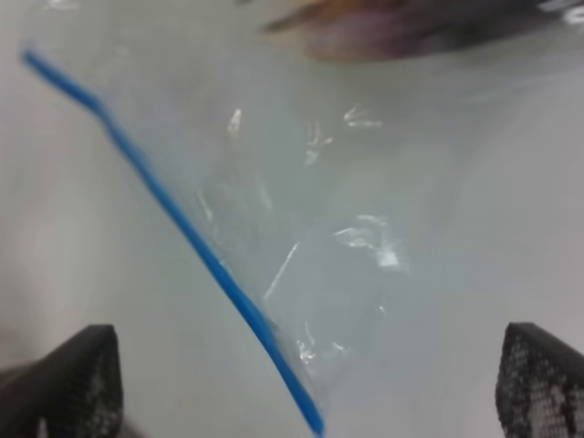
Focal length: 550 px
Measured from the camera, the zipper strip at column 183, row 229 is 36.5 cm away.
From the camera's viewpoint, the farther of the spot at pixel column 454, row 46 and the spot at pixel column 387, row 410 is the spot at pixel column 387, row 410.
The spot at pixel column 2, row 20 appears at a camera distance of 46.9 cm.
